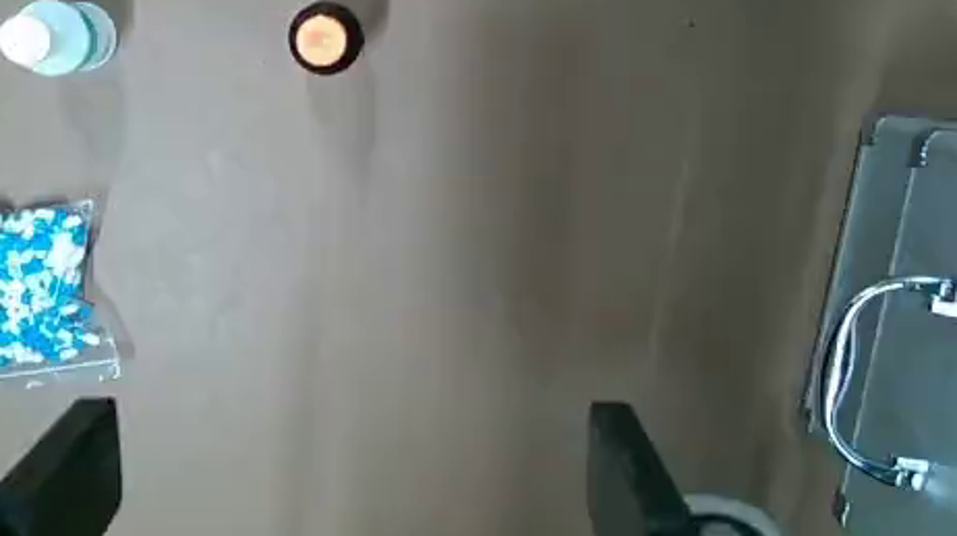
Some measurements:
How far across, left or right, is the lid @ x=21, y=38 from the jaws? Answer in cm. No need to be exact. Just about 21 centimeters to the left.
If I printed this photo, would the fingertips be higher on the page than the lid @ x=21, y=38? No.
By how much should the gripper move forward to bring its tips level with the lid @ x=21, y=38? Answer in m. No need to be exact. I'd say 0.31 meters.
